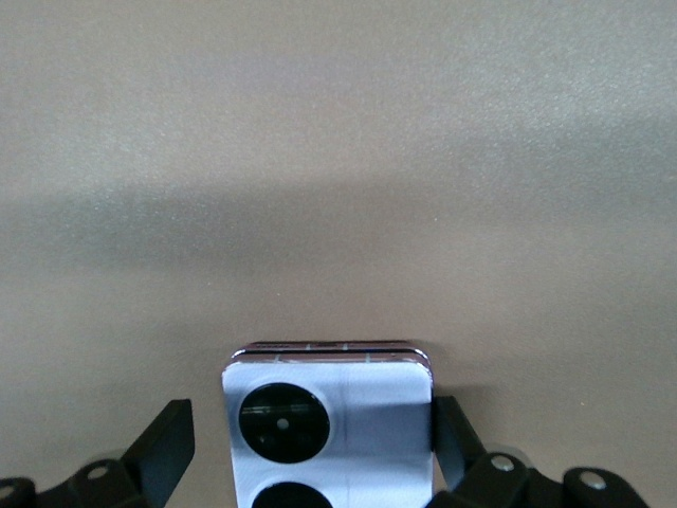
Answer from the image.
- dist the point at (489,258) to the lilac phone at (329,424)?
- around 0.08 metres
- Of the two, the point at (518,176) and the point at (77,412), which one is farther back?
- the point at (77,412)
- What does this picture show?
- A pale, silvery-lilac phone with round black camera lenses sits at the bottom of the view between two black gripper fingers, against a plain greyish-beige surface.
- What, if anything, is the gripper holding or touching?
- Its right finger appears to be touching the side of a pale phone, while the left finger is clear of it.
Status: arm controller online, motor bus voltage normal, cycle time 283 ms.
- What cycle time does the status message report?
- The reported cycle time is 283 ms.
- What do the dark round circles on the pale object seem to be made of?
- Glossy black glass
